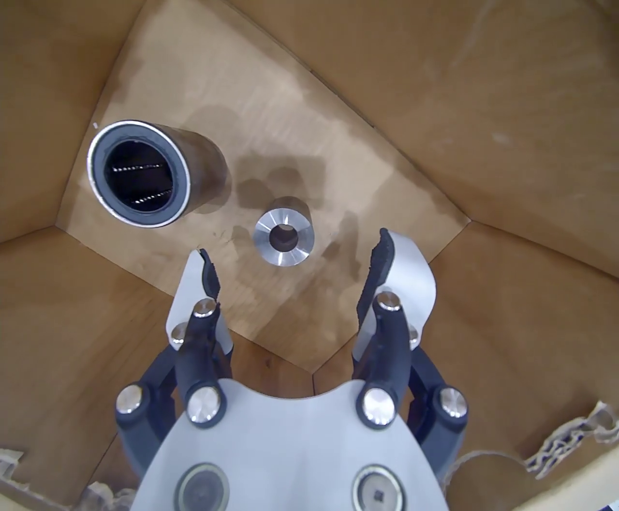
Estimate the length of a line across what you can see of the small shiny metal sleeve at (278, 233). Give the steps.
Physical span ≈ 3.7 cm
Opposite edges: (253, 240), (312, 225)
Span in the image = √((312 - 253)² + (240 - 225)²) = 61 px
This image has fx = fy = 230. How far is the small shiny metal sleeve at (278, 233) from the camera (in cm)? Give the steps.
Distance = focal length × physical span / span in the image = 230 × 3.7 / 61 = 14.0 cm
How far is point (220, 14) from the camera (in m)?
0.14
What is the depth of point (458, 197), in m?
0.16
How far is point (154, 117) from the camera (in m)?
0.16
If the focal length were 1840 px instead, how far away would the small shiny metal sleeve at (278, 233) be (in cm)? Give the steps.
Distance = focal length × physical span / span in the image = 1840 × 3.7 / 61 = 111.6 cm
